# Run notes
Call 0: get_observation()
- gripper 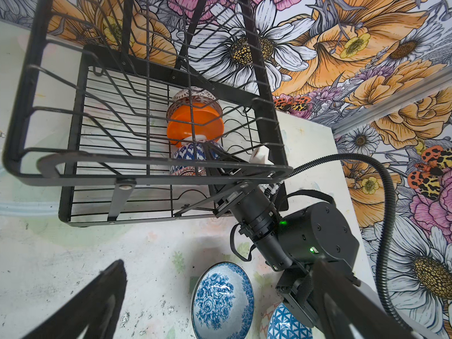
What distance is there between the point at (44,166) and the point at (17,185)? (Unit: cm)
26.4 cm
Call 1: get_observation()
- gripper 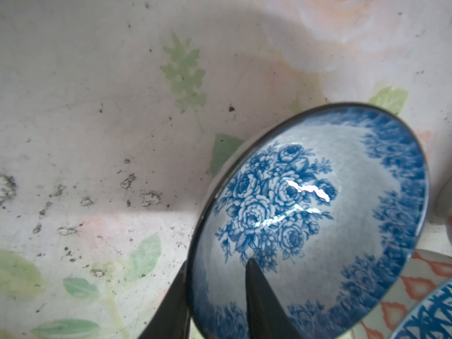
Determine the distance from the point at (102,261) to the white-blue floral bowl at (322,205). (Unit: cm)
14.5 cm
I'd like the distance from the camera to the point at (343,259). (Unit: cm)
12.3 cm
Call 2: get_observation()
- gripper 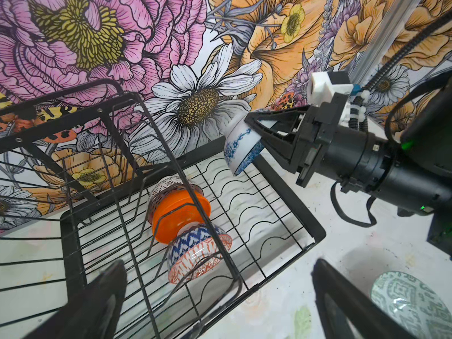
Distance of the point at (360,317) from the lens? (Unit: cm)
7.1 cm
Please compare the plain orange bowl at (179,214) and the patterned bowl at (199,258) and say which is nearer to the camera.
the patterned bowl
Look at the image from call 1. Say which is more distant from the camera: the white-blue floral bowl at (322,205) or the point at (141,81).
the white-blue floral bowl at (322,205)
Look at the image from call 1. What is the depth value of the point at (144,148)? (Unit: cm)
10.4 cm
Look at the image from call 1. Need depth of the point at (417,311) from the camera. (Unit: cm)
12.6 cm
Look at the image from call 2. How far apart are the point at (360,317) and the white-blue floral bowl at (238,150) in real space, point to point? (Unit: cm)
20.7 cm
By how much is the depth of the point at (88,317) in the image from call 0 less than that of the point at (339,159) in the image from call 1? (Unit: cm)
4.3 cm
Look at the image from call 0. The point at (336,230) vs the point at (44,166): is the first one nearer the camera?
no
